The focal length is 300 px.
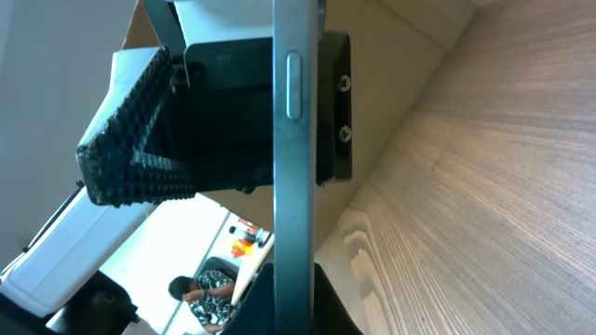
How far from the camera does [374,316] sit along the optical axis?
51.2 centimetres

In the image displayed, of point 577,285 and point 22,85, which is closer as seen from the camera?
point 577,285

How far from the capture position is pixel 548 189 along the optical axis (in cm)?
34.3

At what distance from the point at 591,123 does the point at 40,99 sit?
71.29 inches

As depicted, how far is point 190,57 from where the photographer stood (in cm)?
12.8

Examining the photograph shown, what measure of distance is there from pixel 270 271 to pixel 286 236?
0.024m

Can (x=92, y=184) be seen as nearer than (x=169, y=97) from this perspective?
Yes

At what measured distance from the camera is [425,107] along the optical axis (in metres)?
0.720

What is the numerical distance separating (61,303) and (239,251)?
2.269 metres

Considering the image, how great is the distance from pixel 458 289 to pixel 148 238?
8.518ft

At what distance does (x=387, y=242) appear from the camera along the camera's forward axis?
1.911ft

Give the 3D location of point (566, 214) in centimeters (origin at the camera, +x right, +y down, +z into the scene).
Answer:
(28.3, 5.0, 31.1)

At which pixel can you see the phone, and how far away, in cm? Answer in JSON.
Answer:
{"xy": [297, 186], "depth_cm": 6.4}

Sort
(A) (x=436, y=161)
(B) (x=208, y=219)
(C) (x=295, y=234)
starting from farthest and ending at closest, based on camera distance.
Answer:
(B) (x=208, y=219), (A) (x=436, y=161), (C) (x=295, y=234)

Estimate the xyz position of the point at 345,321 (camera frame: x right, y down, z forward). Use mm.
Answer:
(10, 31, 60)

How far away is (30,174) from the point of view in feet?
4.660

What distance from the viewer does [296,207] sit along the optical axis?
0.064 m

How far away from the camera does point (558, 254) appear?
30.0 cm
